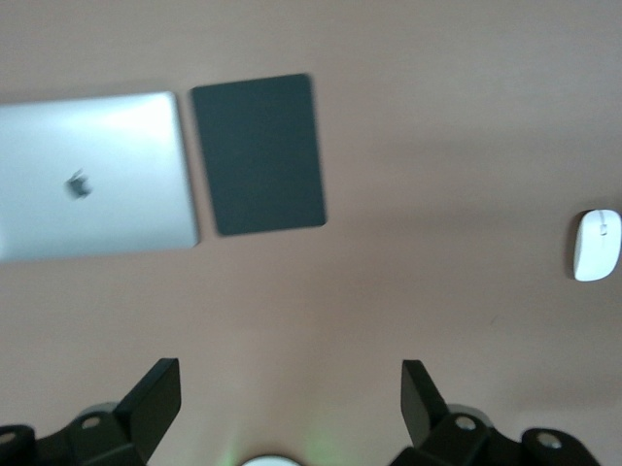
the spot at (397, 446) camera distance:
68.0 cm.
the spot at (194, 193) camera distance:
53.0 cm.
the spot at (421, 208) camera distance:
54.6 cm.
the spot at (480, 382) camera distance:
64.2 cm.
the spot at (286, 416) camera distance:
65.3 cm.
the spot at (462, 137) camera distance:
51.7 cm.
